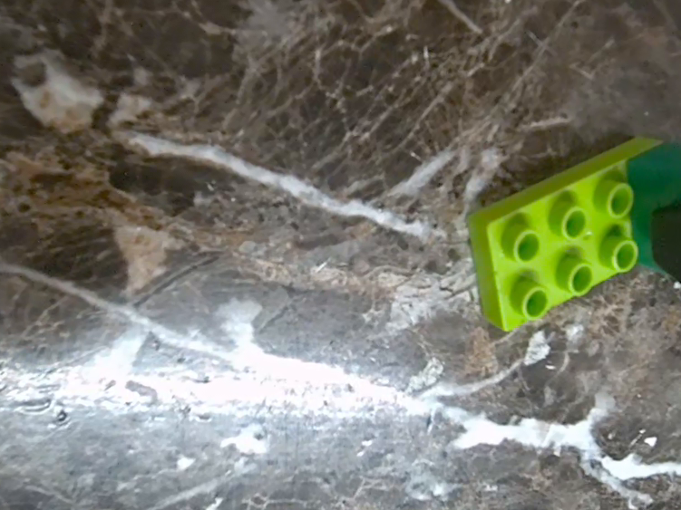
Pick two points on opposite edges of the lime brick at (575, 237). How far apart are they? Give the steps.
Physical size ≈ 3.3 cm
Endpoints: (548, 178), (596, 283)
Size in the image = √((596 − 548)² + (283 − 178)²) = 115 px
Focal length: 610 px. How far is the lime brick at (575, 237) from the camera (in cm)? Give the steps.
Distance from the camera = focal length × physical size ÷ size in the image = 610 × 3.3 ÷ 115 = 17.5 cm
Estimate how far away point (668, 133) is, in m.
0.19
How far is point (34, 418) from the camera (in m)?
0.14
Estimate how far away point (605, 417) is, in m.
0.21
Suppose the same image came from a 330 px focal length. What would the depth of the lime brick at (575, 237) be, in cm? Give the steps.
Distance from the camera = focal length × physical size ÷ size in the image = 330 × 3.3 ÷ 115 = 9.5 cm
